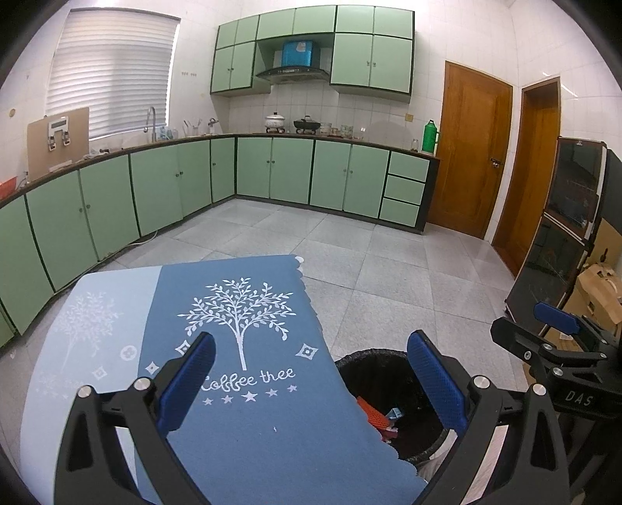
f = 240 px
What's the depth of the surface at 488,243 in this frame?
225.2 centimetres.

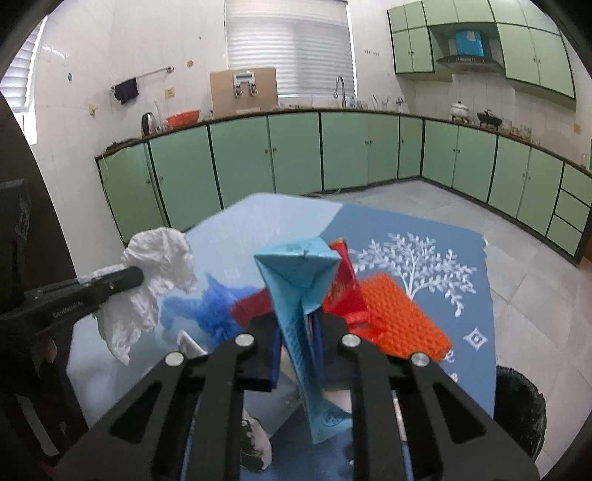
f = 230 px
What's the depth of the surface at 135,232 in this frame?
138.5 centimetres.

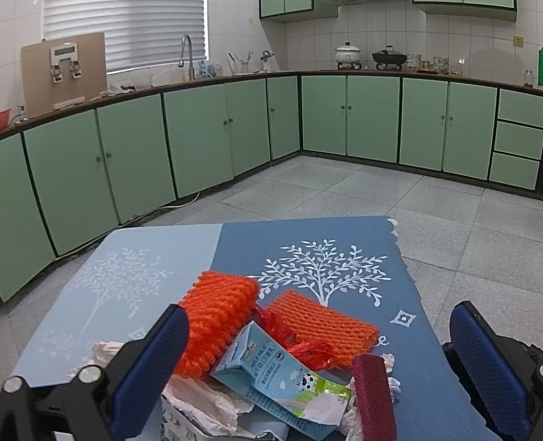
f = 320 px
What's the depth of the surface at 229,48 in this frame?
257.2 centimetres.

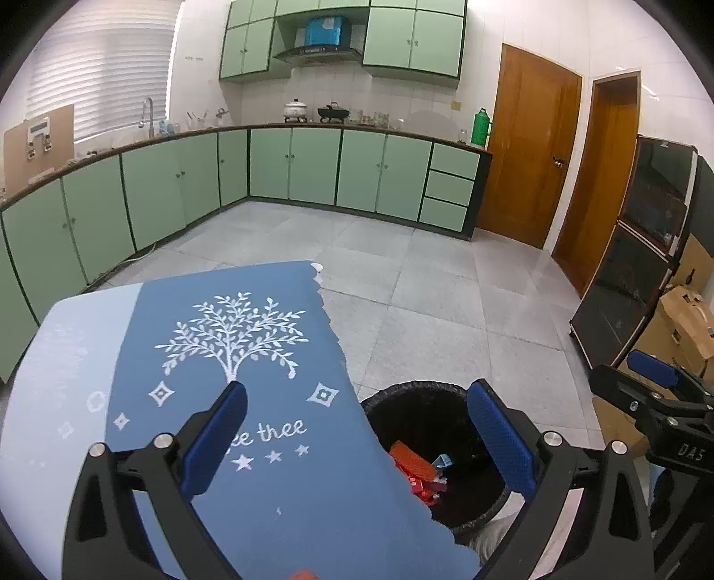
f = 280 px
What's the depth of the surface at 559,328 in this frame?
127.6 centimetres.

